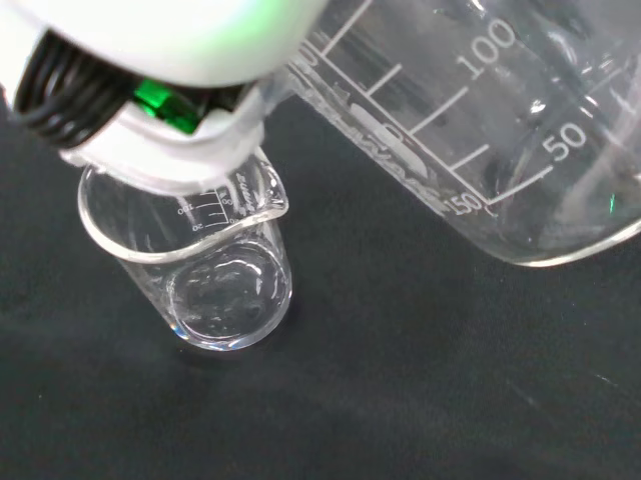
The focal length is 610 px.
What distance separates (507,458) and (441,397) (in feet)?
0.12

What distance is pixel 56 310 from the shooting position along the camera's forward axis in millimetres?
307

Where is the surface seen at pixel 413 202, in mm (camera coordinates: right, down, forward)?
(48, -20, 325)

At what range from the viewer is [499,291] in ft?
0.97

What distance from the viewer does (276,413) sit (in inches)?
10.70

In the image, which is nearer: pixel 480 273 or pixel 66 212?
pixel 480 273

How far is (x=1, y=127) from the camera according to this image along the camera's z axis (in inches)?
14.64

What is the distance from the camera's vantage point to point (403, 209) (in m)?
0.32

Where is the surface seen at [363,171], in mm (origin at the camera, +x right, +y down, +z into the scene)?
(22, -39, 338)

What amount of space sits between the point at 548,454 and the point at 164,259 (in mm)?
175

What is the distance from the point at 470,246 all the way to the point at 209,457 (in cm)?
15.9

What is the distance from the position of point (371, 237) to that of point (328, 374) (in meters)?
0.08

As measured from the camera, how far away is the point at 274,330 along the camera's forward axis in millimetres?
292

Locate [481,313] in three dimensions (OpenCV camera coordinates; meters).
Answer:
(0.075, 0.034, 0.290)

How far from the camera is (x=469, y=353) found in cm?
28.0

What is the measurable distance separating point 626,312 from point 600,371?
0.03 metres

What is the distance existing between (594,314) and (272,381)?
151 millimetres

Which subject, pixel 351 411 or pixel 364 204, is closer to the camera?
pixel 351 411

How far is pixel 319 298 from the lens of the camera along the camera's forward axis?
300 mm

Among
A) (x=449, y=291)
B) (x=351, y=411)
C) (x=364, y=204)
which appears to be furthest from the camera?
(x=364, y=204)

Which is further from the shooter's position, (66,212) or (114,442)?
(66,212)

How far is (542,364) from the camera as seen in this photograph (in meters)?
0.28

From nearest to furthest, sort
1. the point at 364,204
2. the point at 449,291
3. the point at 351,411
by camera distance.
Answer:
the point at 351,411
the point at 449,291
the point at 364,204
